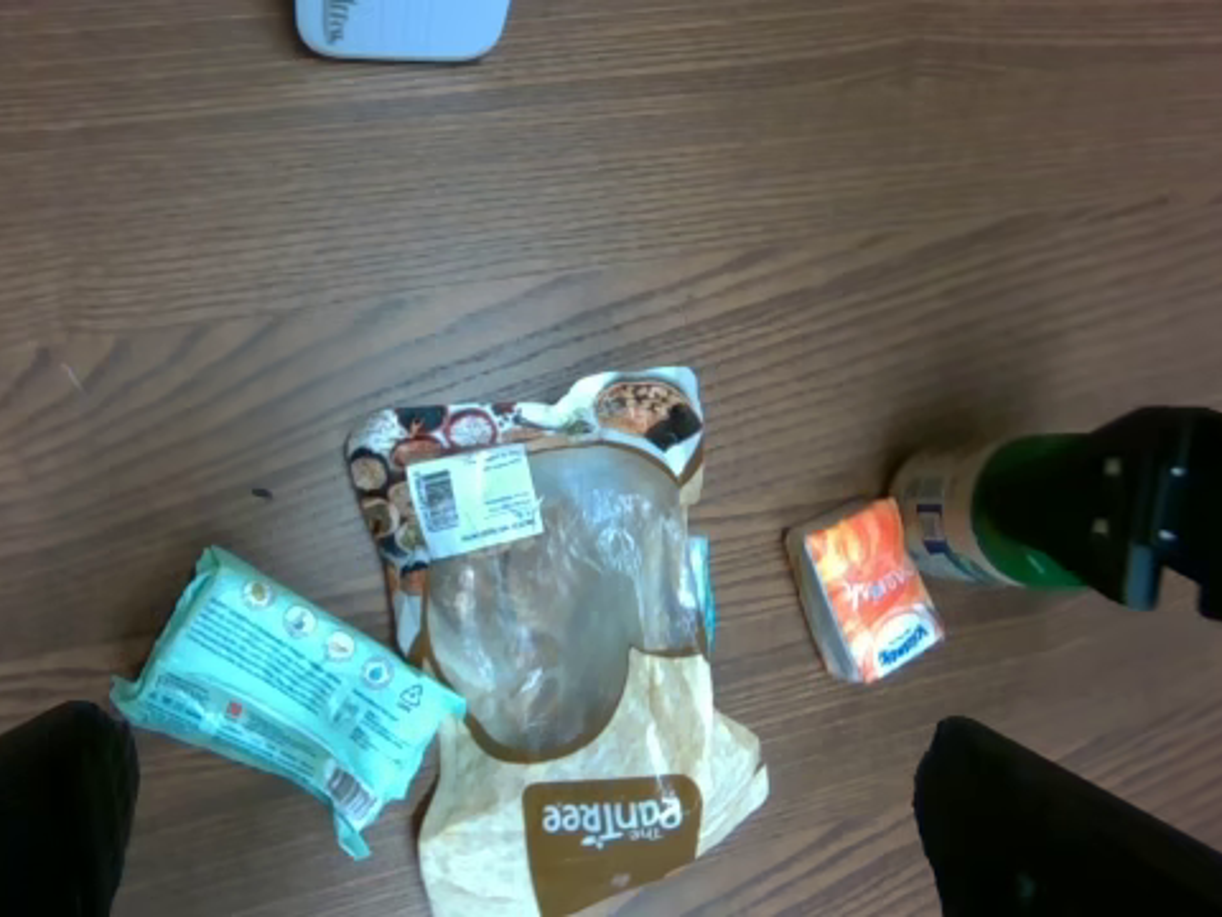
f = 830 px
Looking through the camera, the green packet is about thirty-two centimetres away.
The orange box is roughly six centimetres across.
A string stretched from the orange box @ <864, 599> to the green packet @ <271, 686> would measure twenty-six centimetres.
